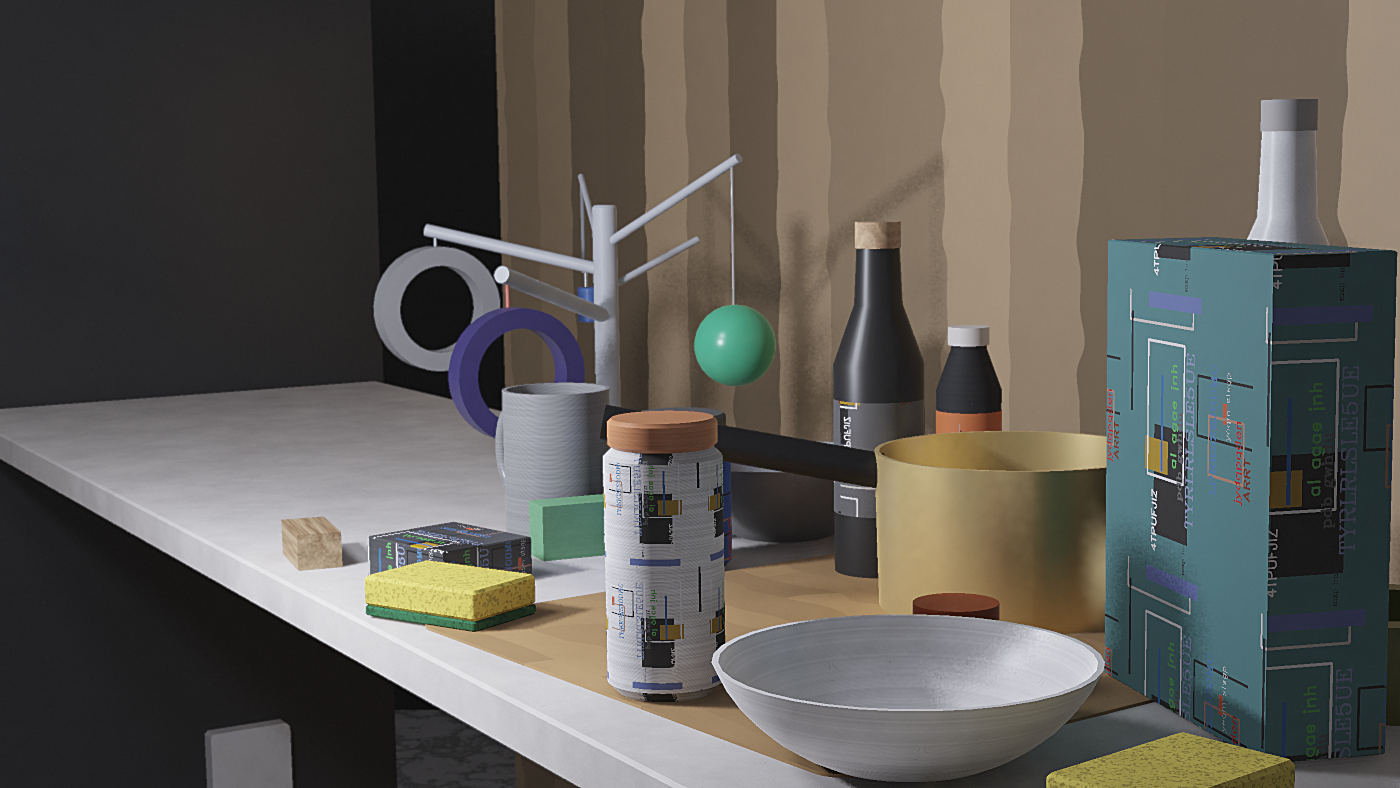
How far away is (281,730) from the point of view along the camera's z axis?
2.516m

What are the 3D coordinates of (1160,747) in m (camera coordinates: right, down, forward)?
(0.185, 0.142, 0.814)

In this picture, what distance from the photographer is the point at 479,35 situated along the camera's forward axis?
4153mm

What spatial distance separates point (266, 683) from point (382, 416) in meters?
0.501

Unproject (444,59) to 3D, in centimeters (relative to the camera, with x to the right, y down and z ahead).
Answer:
(-52.4, -68.6, 416.2)

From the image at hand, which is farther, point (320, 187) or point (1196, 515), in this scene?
point (320, 187)

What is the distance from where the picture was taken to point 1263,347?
89.5 cm

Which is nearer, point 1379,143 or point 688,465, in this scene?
point 688,465

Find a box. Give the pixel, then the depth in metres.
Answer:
[1252, 487], 0.910 metres

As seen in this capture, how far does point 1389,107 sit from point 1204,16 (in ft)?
0.632

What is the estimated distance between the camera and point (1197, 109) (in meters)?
1.554

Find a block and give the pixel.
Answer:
(311, 543)

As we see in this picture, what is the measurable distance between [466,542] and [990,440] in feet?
1.143

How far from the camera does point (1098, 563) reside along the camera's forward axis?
116.6cm

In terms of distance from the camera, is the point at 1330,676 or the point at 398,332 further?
the point at 398,332

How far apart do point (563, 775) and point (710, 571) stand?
125mm

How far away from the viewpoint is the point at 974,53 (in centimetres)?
178.2

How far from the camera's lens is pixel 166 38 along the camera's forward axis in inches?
94.09

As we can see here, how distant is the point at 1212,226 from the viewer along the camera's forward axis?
1.550 m
